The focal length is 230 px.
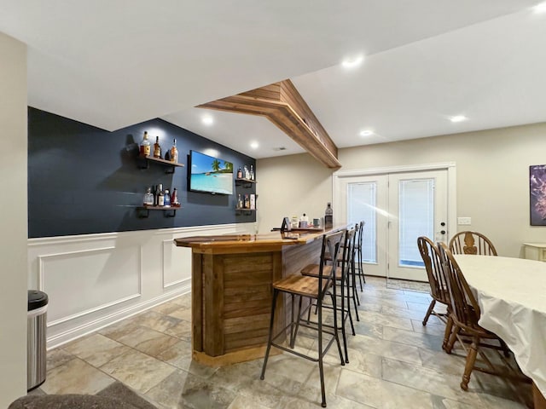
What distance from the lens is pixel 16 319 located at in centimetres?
130

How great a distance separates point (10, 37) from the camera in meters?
1.25

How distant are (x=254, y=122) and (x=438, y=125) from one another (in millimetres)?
2734

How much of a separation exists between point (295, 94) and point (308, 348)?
2.52 meters

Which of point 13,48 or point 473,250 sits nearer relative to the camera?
point 13,48

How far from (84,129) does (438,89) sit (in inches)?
145

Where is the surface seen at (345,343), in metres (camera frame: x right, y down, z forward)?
(0.59, 1.14, 1.92)

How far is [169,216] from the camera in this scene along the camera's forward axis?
3268 millimetres

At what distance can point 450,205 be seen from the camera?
388cm

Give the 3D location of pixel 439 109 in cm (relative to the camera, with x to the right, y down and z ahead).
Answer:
(209, -119, 294)

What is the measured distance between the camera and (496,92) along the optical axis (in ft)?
8.28

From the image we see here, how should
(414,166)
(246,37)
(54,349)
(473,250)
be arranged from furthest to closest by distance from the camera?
(414,166)
(473,250)
(54,349)
(246,37)

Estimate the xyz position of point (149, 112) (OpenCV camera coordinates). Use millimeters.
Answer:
(-1129, -840, 2148)

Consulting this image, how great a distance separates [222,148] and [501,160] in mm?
4512

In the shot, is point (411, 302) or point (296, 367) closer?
point (296, 367)

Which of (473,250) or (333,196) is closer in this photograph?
(473,250)

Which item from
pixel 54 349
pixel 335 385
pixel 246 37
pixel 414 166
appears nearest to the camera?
pixel 246 37

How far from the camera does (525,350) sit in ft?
4.00

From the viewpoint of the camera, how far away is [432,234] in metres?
4.00

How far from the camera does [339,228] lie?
3.21m

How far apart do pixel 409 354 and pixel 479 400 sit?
53 cm

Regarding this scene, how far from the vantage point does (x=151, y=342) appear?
7.33ft

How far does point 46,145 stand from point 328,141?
140 inches
